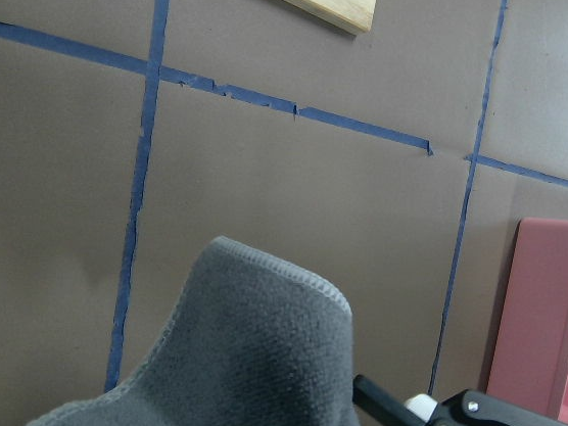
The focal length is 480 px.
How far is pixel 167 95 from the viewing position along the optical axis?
347 millimetres

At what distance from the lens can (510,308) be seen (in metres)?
0.635

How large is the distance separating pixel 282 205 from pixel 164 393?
0.830ft

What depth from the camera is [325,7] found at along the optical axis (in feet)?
1.303

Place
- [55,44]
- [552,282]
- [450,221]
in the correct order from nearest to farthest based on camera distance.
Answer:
[55,44] → [450,221] → [552,282]

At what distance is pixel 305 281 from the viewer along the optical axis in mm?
169

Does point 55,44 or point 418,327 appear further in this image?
point 418,327

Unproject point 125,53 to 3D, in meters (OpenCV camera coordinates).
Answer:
(-0.108, -0.109, 0.327)

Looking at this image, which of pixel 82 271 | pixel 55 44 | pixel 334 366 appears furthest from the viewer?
pixel 82 271

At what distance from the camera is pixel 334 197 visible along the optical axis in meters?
0.450

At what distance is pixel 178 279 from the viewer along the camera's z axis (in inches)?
14.60

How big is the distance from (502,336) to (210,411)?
22.77 inches

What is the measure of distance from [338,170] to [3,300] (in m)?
0.290

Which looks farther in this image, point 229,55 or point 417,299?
point 417,299

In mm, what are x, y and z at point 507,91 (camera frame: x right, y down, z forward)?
(273, -149, 584)

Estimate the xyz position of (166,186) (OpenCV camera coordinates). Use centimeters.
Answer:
(-8.8, -2.0, 35.6)

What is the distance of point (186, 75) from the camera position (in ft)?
1.158

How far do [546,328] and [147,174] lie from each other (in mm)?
522

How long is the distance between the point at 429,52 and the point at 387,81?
0.067m

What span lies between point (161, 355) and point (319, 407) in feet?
0.223

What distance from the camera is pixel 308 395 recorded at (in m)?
0.157

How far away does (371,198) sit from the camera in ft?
1.570
